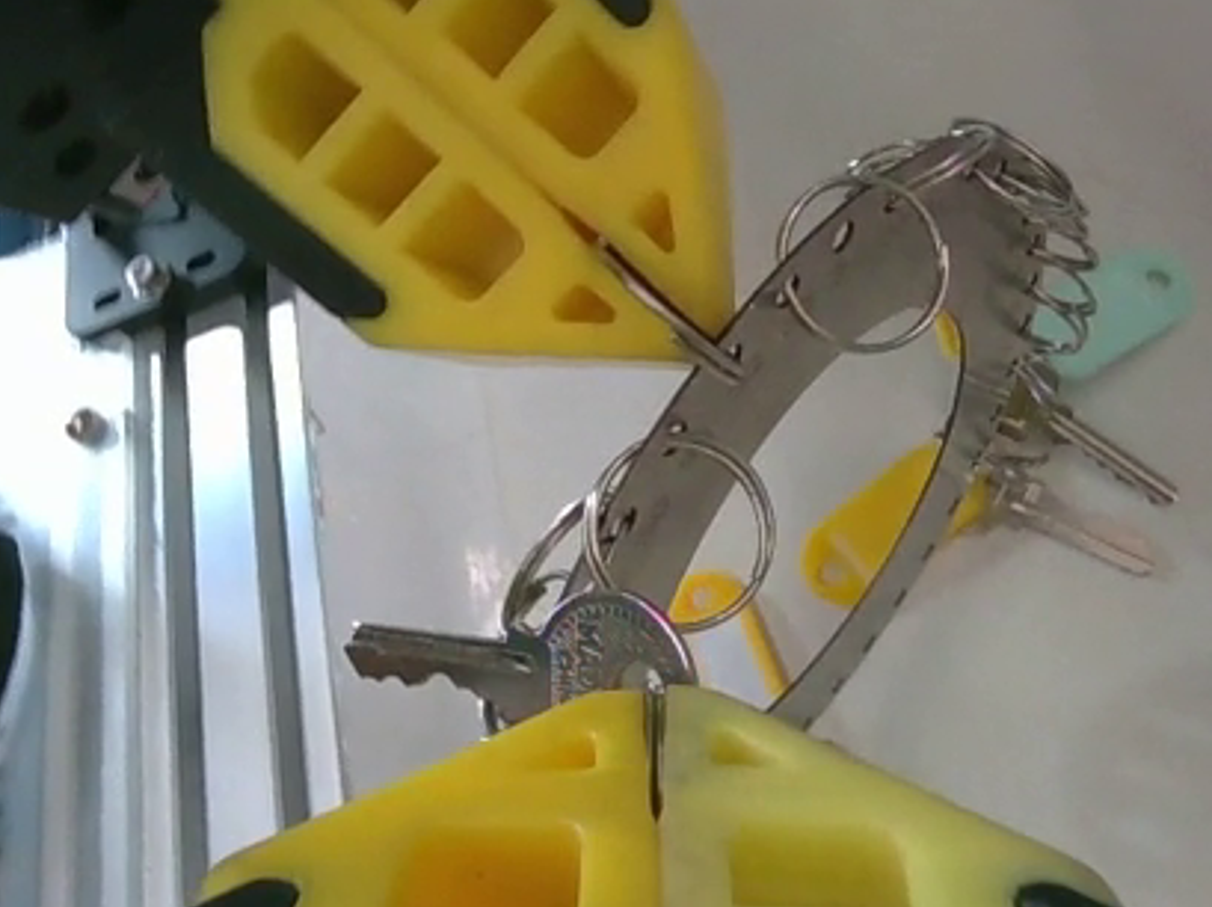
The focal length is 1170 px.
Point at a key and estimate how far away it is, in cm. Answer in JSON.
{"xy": [1023, 502], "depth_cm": 26.7}
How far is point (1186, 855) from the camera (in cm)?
22.7
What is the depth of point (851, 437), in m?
0.288
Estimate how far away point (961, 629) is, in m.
0.259
